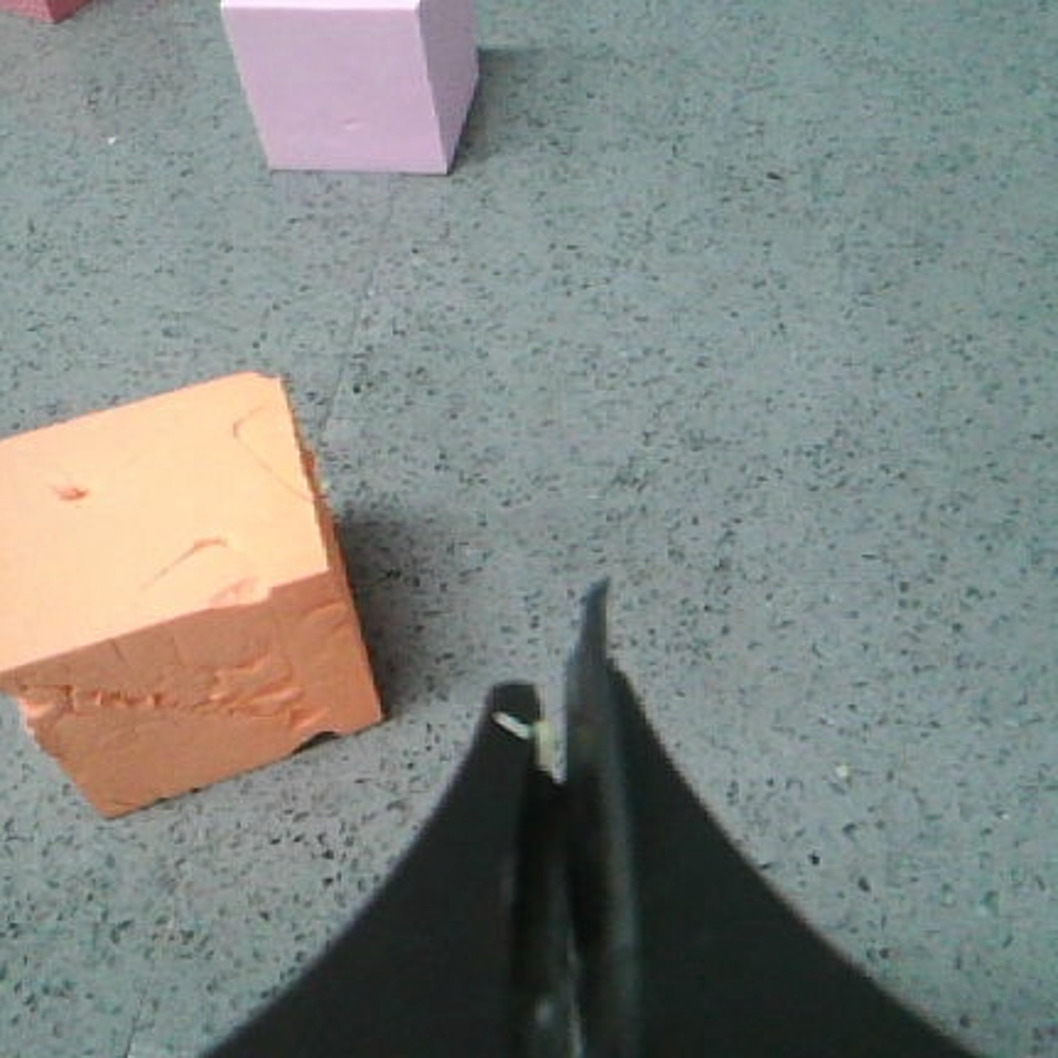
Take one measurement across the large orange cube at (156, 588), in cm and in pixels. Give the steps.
Real size ≈ 8.2 cm
Opposite edges: (106, 410), (210, 781)
Size in the image = √((210 − 106)² + (781 − 410)²) = 385 px
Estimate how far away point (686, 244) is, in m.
0.371
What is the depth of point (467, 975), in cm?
6.9
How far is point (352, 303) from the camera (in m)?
0.365
